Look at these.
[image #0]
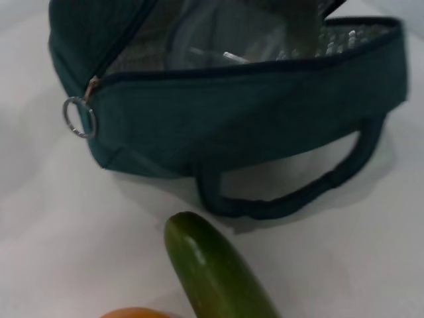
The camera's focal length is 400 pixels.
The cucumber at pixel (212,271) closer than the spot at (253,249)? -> yep
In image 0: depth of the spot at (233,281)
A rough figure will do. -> The spot at (233,281) sits 26 centimetres from the camera.
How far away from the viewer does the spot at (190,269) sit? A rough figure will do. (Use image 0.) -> The distance between the lens and the spot at (190,269) is 27 centimetres.
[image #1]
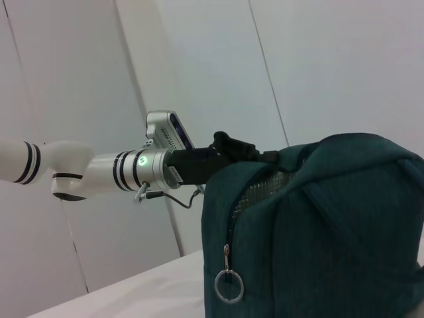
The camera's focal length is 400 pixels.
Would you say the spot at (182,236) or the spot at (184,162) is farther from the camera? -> Of the pair the spot at (182,236) and the spot at (184,162), the one farther out is the spot at (182,236).
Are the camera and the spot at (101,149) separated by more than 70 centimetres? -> yep
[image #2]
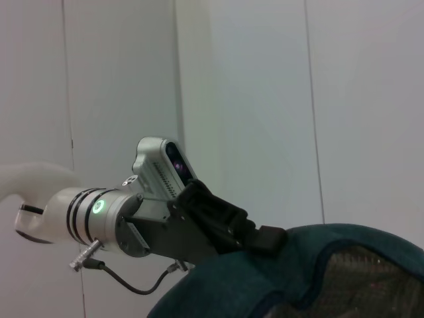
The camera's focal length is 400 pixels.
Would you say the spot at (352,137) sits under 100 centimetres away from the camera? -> yep
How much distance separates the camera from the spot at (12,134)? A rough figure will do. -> In camera coordinates, the spot at (12,134) has a depth of 131 centimetres.
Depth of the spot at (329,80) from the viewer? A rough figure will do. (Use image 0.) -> The z-distance from the camera to the spot at (329,80) is 23 centimetres.
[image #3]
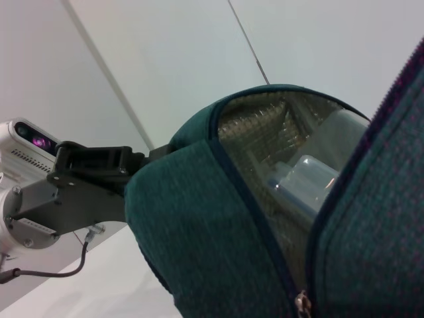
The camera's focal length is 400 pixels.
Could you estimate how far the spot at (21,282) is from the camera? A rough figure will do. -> The spot at (21,282) is at a depth of 132 centimetres.
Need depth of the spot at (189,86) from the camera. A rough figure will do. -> In camera coordinates, the spot at (189,86) has a depth of 83 centimetres.
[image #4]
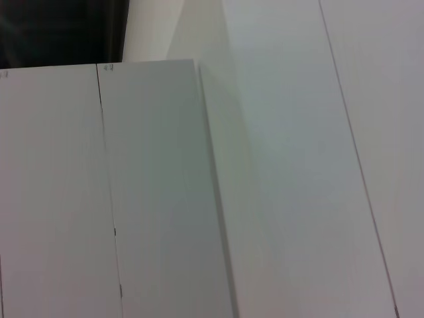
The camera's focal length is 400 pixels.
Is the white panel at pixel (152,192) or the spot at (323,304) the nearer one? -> Comparing the white panel at pixel (152,192) and the spot at (323,304), the smaller distance from the camera belongs to the spot at (323,304).
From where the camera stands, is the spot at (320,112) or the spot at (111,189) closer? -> When the spot at (320,112) and the spot at (111,189) are compared by distance to the camera, the closer is the spot at (320,112).
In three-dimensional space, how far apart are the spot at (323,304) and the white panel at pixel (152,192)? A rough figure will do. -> The vector from the spot at (323,304) to the white panel at pixel (152,192) has a length of 77 centimetres.
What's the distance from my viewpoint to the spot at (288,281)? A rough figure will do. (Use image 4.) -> Seen from the camera, the spot at (288,281) lies at a depth of 92 centimetres.
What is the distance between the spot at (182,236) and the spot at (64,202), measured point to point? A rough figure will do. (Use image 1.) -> A string stretched from the spot at (182,236) to the spot at (64,202) would measure 44 centimetres.
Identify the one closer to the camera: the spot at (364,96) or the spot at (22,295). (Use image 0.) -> Between the spot at (364,96) and the spot at (22,295), the one that comes first in depth is the spot at (364,96).
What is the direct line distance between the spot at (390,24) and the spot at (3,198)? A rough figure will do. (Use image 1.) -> The distance of the spot at (390,24) from the spot at (3,198) is about 131 centimetres.
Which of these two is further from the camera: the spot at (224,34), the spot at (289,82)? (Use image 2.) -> Of the spot at (224,34) and the spot at (289,82), the camera is farther from the spot at (224,34).
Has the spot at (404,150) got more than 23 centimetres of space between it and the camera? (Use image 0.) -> yep
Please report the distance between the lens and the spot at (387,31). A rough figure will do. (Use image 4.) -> The camera sees the spot at (387,31) at a depth of 57 centimetres.
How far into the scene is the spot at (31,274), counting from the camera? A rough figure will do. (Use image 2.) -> From the look of it, the spot at (31,274) is 132 centimetres from the camera.
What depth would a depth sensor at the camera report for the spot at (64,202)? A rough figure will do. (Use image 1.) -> From the lens, the spot at (64,202) is about 145 centimetres away.
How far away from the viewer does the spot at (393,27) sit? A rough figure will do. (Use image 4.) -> The z-distance from the camera to the spot at (393,27) is 56 centimetres.
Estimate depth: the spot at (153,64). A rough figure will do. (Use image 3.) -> The estimated depth of the spot at (153,64) from the camera is 91 centimetres.
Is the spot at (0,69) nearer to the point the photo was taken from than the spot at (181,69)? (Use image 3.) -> nope
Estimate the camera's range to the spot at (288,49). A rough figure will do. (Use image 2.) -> The range from the camera to the spot at (288,49) is 71 centimetres.
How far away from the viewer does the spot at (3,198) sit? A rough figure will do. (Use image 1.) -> The distance from the camera to the spot at (3,198) comes out to 139 centimetres.
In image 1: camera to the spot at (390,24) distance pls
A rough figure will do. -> The spot at (390,24) has a depth from the camera of 58 centimetres.
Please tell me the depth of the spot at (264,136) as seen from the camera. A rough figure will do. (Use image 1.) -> Seen from the camera, the spot at (264,136) lies at a depth of 88 centimetres.
